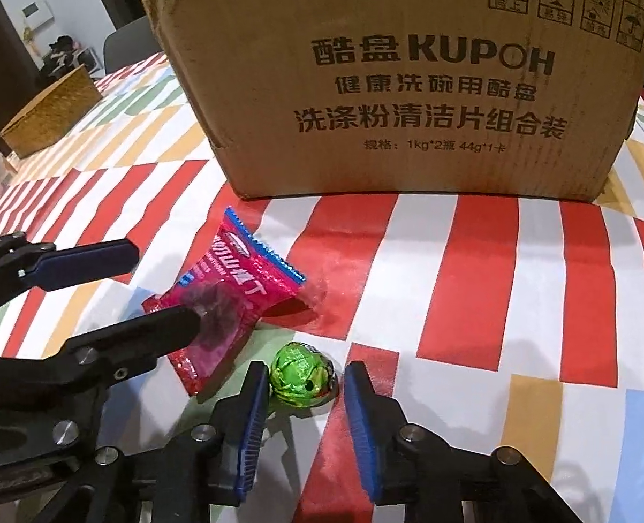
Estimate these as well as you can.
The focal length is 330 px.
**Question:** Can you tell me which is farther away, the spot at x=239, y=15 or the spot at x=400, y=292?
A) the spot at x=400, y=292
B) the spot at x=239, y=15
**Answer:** A

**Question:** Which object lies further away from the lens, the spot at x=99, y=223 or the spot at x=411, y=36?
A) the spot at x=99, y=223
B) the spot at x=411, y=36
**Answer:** A

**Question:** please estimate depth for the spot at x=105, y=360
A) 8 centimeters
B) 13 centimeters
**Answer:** A

